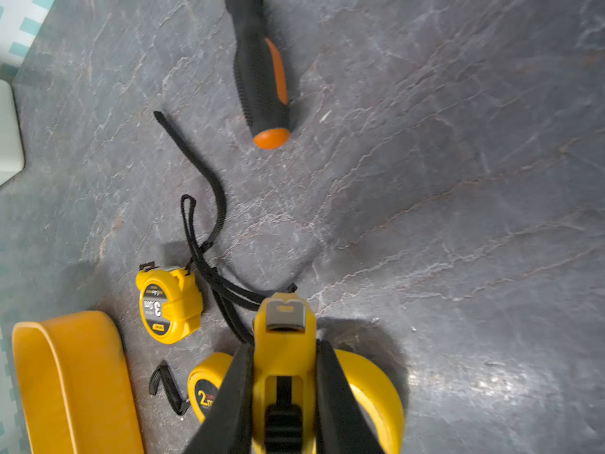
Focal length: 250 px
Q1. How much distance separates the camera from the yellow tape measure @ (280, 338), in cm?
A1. Approximately 8.3 centimetres

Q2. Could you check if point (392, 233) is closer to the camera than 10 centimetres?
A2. No

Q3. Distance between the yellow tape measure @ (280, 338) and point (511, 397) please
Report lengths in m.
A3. Approximately 0.126 metres

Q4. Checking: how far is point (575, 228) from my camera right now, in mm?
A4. Approximately 116 millimetres

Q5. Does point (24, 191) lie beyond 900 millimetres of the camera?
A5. No

